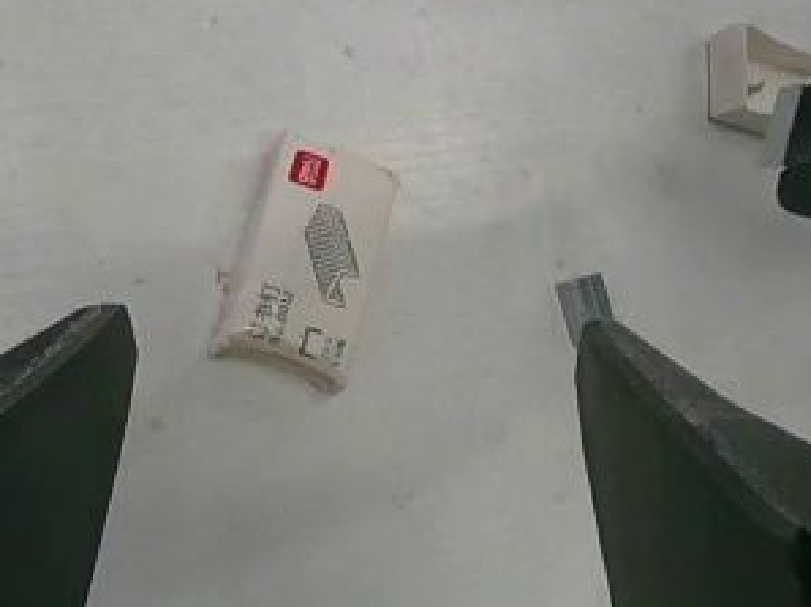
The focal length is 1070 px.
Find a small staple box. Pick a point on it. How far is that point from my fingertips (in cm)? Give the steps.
Where the fingertips would meet: at (350, 339), depth ≈ 14.9 cm
Small staple box: at (303, 259), depth ≈ 24.3 cm
Forward = object depth − fingertip depth = 24.3 − 14.9 = 9.4 cm
Right of the fingertips ≈ -1.4 cm
Down from the fingertips ≈ -0.7 cm
Distance = √(forward² + right² + down²) = √(9.4² + (-1.4)² + (-0.7)²) = 9.5 cm
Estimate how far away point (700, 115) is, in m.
0.340
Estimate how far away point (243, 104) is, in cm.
26.3
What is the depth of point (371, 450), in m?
0.260
